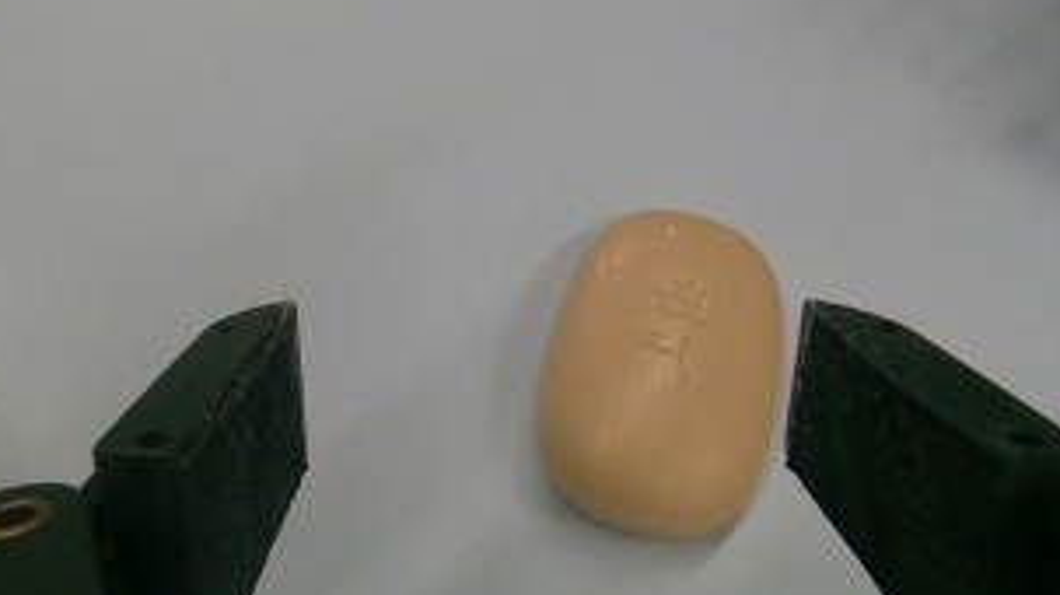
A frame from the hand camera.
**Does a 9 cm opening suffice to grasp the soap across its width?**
yep

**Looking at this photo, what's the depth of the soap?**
18 cm

